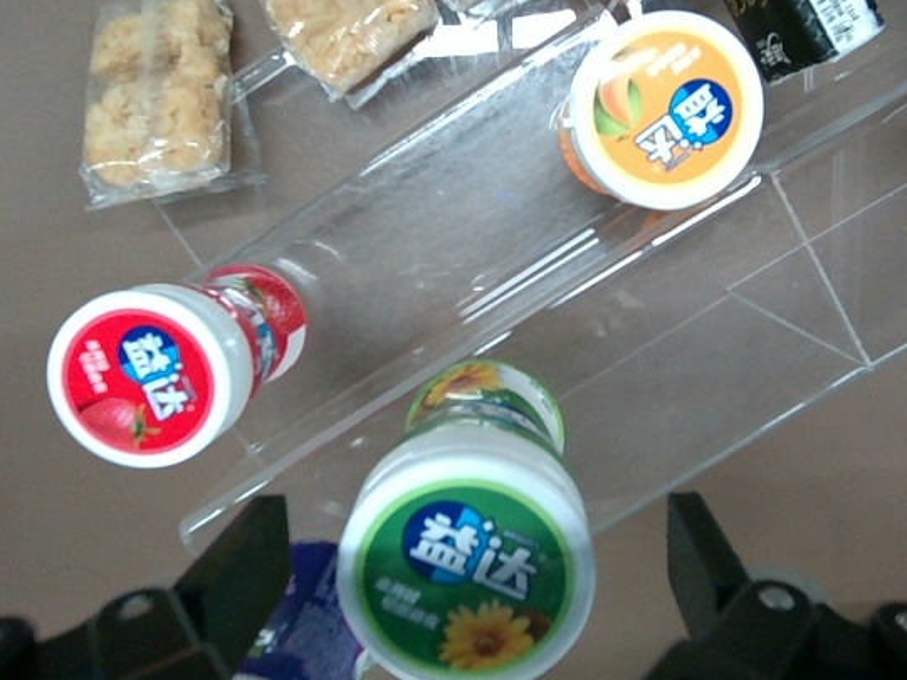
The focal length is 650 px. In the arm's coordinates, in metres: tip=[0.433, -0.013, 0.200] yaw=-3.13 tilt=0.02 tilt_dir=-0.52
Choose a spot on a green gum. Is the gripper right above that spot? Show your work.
Green gum: pixel (467, 556)
Going straight down, the gripper lands at: (484, 500)
Offset right in the picture ~ -0.001 m
Offset up in the picture ~ -0.001 m
Picture right, in the arm's axes = (cos(yaw), sin(yaw)) = (cos(-3.13), sin(-3.13)) = (-1.000, -0.012)
Picture up, in the arm's axes = (-sin(yaw), cos(yaw)) = (0.012, -1.000)
Move = offset right * picture right + offset up * picture up = -0.001 * (-1.000, -0.012) + (-0.001) * (0.012, -1.000) = (0.001, 0.001) m
New position = tip + move = (0.433, -0.013) + (0.001, 0.001) = (0.434, -0.012) m
Length of the move = sqrt(0.001**2 + 0.001**2) = 0.001 m
Lined up (within 0.02 m)? 0.001 < 0.02, so yes
